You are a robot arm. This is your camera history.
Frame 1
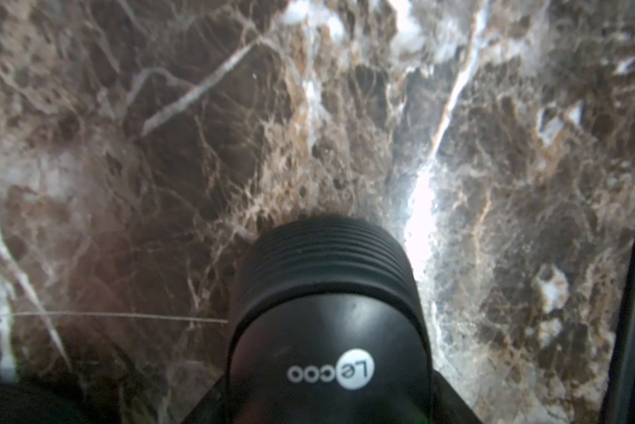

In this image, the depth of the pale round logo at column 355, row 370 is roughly 0.07m.
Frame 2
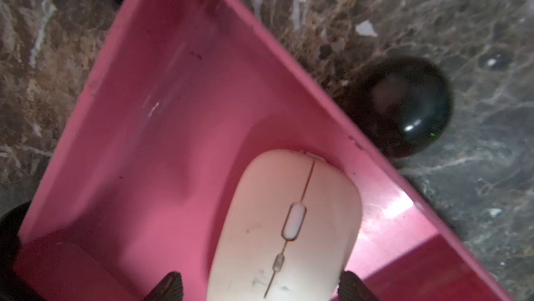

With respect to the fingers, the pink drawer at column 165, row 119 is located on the left.
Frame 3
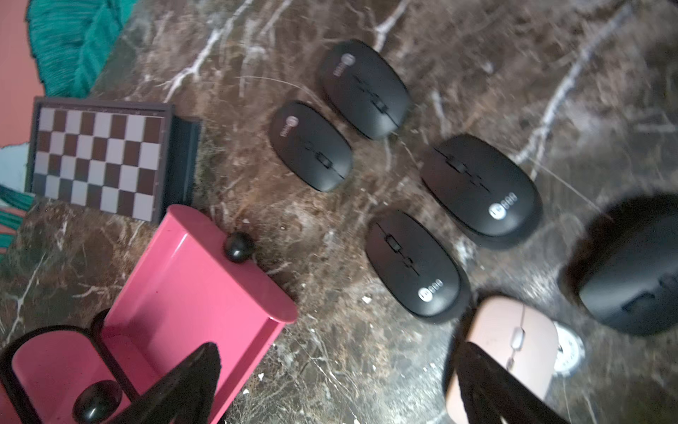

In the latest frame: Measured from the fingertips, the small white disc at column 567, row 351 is 0.21m away.
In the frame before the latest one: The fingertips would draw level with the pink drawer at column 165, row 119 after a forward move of 0.05m.
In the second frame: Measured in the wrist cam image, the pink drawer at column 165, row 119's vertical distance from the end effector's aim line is 0.05m up.
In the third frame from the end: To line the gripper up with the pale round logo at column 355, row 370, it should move 0.01m to the right and 0.03m up.
